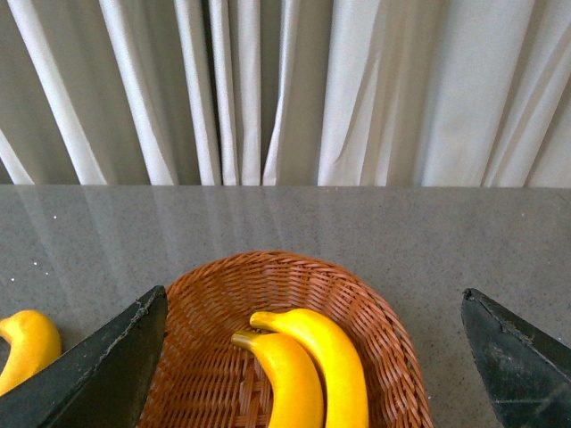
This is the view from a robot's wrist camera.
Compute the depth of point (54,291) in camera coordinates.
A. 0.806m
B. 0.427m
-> B.
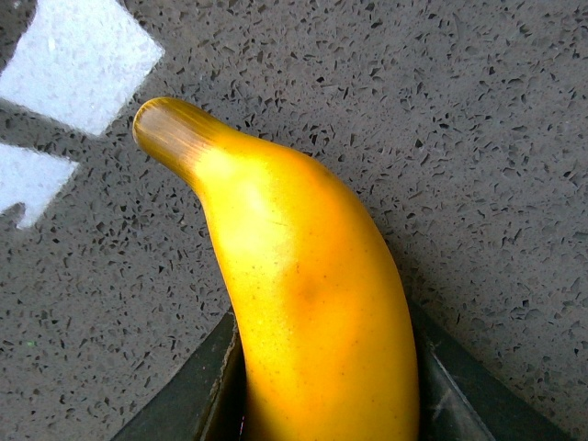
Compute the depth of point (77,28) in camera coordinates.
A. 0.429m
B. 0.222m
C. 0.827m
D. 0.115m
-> D.
